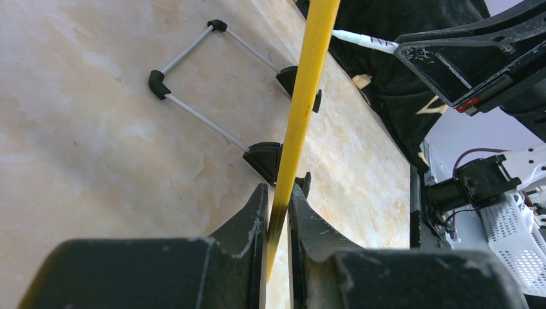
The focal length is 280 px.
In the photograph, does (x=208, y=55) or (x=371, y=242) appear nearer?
(x=208, y=55)

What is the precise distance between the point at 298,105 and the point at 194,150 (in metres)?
0.160

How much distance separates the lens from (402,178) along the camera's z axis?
553 millimetres

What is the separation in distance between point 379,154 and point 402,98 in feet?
0.494

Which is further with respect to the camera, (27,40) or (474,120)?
(474,120)

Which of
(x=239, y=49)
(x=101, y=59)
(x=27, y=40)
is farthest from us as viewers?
(x=239, y=49)

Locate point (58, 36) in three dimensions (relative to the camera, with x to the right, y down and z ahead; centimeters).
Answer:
(-15.1, -8.1, 18.9)

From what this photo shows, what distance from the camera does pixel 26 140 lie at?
0.151 metres

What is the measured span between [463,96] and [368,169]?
20.8cm

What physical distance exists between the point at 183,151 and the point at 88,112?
6.8cm

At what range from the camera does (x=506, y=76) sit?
0.244 m

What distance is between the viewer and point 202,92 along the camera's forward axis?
26.3 centimetres

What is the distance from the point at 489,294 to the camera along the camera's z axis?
0.099ft

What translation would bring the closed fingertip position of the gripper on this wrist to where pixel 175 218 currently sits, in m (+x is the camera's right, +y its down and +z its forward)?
(-0.070, 0.025, 0.041)

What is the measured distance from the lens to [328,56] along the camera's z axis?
57.5 cm

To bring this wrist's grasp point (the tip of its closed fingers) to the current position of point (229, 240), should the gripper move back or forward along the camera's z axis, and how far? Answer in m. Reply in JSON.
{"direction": "back", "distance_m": 0.071}

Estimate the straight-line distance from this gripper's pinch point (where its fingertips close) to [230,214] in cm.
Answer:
8.8

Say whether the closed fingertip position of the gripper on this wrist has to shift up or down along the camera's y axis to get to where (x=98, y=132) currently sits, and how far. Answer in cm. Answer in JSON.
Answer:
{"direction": "up", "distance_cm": 3.3}

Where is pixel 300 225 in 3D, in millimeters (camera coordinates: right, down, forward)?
(8, 24, 92)

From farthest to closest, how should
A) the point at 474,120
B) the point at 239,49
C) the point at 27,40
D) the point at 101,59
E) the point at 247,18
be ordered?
the point at 474,120, the point at 247,18, the point at 239,49, the point at 101,59, the point at 27,40

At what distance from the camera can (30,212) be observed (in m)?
0.139

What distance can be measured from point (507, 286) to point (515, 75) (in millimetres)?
293

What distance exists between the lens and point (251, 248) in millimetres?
73

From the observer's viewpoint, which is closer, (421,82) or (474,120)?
(421,82)

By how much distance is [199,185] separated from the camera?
215mm

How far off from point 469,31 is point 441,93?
5.8 centimetres

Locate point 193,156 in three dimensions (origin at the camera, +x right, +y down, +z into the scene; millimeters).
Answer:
(-68, 1, 224)
